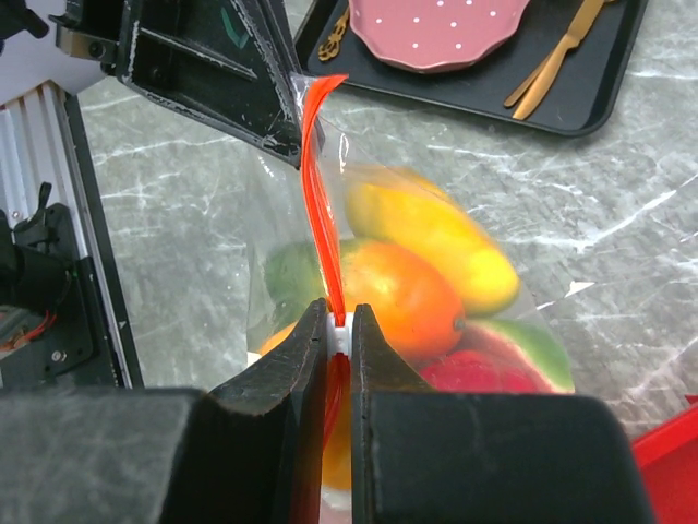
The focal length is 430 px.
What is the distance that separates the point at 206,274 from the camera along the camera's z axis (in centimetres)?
45.2

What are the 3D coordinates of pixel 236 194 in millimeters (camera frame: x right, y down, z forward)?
(-134, -72, 473)

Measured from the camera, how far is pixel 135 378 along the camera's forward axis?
17.03 inches

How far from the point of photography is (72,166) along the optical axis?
0.532 meters

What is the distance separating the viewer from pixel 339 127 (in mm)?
471

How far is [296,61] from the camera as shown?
0.557 feet

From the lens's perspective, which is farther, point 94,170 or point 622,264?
point 94,170

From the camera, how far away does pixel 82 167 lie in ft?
1.742

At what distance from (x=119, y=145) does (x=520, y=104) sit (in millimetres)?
472

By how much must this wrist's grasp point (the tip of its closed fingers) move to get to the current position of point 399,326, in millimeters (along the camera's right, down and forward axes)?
(23, 10, 32)

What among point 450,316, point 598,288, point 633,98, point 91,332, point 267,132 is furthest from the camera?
point 91,332

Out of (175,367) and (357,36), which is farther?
(357,36)

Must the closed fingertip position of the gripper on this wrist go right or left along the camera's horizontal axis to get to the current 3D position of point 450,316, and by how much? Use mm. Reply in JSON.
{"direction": "right", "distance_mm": 47}

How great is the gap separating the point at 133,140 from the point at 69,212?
0.115 metres

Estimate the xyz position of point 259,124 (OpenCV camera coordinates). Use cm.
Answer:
(-3.9, -5.3, 16.8)

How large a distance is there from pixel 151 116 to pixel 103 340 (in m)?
0.276

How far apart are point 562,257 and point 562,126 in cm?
13.4

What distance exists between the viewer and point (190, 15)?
0.168m

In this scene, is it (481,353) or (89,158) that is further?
(89,158)

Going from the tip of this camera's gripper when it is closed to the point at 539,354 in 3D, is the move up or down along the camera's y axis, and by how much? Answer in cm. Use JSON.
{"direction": "down", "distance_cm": 2.2}

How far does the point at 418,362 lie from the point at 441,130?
328mm

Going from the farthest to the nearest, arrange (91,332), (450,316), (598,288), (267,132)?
1. (91,332)
2. (598,288)
3. (450,316)
4. (267,132)

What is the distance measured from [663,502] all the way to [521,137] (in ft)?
1.079

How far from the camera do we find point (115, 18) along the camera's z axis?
0.171 metres

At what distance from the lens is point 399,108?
46.2 cm

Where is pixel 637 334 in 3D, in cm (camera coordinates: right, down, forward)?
(23.5, 6.3, 35.5)

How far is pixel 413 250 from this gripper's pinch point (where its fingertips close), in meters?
0.068
